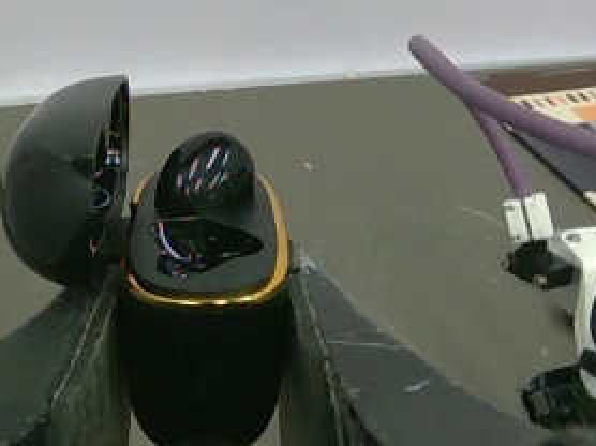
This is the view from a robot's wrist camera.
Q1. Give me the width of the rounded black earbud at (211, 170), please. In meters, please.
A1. 0.016 meters

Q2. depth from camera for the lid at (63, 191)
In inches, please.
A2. 4.3 inches

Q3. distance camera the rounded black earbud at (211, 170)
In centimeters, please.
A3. 13.4 centimeters

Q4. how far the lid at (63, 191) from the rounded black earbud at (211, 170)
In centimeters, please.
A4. 3.2 centimeters

